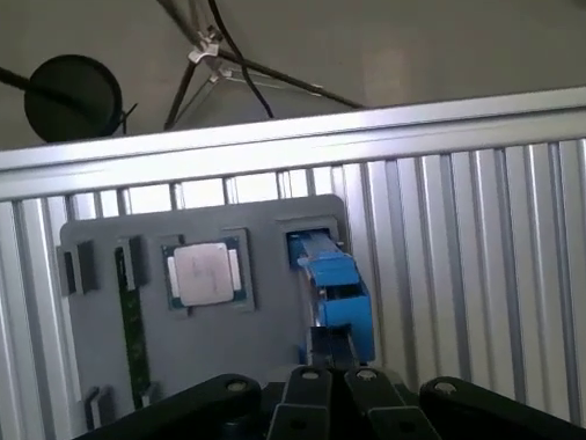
Please give distance of point (314, 199) from the fixture plate at (209, 349). (in meters)
Answer:
About 0.131 meters apart.
So how far away from us is point (316, 203) in this picture in meters?
Answer:
Looks like 0.330 meters.
How far would I have to move to get from point (258, 138) to point (510, 347) in a straight line in meters?
Answer:
About 0.241 meters.
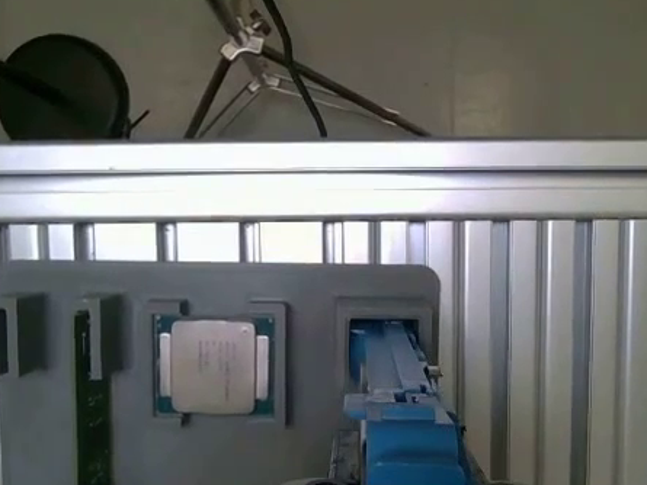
Please give distance of point (201, 61) from the fixture plate at (307, 298). (in meters)
Answer:
About 0.907 meters apart.
So how far away from us is the small square silver chip at (213, 366) in this picture in meters?
Answer:
Looks like 0.255 meters.
How far would I have to move to get from point (199, 355) to the green memory stick at (93, 420) in a straight line in meters?
Answer:
About 0.057 meters.
